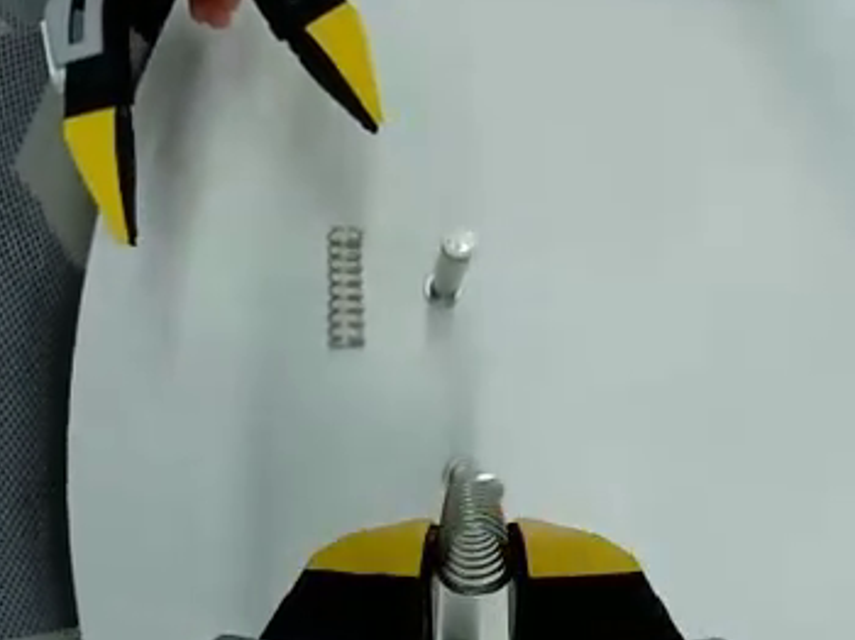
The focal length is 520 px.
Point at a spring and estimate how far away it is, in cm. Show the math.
Pixel: (345, 240)
Edges: (346, 228), (346, 348)
Span in the image = 348 - 228 = 120 px
Physical span ~ 5.5 cm
Distance from the camera = focal length * physical span / span in the image = 520 * 5.5 / 120 = 23.8 cm
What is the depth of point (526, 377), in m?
0.225
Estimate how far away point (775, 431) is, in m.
0.231
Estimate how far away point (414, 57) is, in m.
0.268
